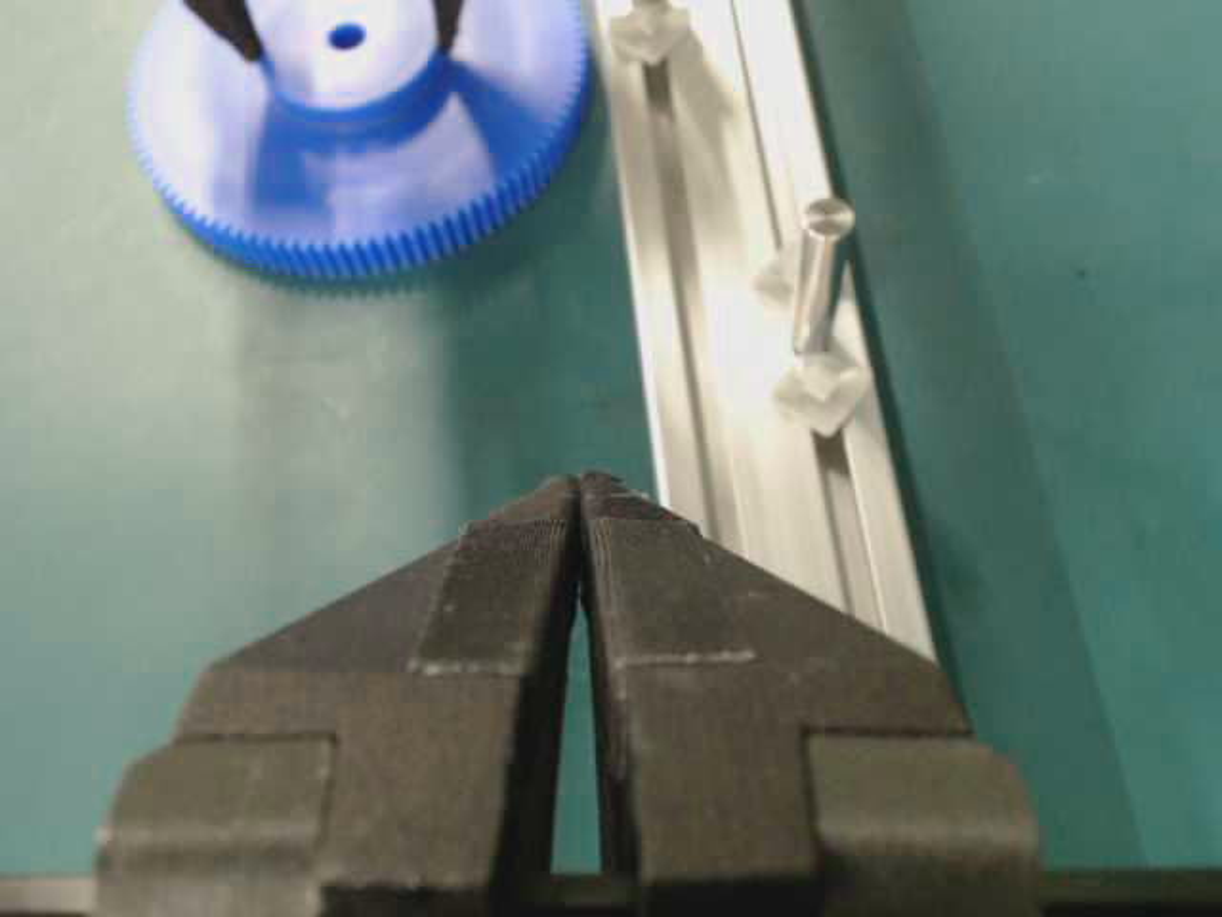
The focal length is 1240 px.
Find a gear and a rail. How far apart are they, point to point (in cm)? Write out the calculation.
Gear: pixel (365, 191), depth ≈ 36.5 cm
Rail: pixel (707, 344), depth ≈ 33.4 cm
Difference in the image plane ≈ 10.9 cm
Depth difference = 36.5 - 33.4 = 3.1 cm
Distance = sqrt(difference in the image plane^2 + depth difference^2) = sqrt(10.9^2 + 3.1^2) = 11.3 cm
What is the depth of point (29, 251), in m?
0.385
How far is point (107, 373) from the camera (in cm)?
36.3
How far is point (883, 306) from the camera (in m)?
0.352
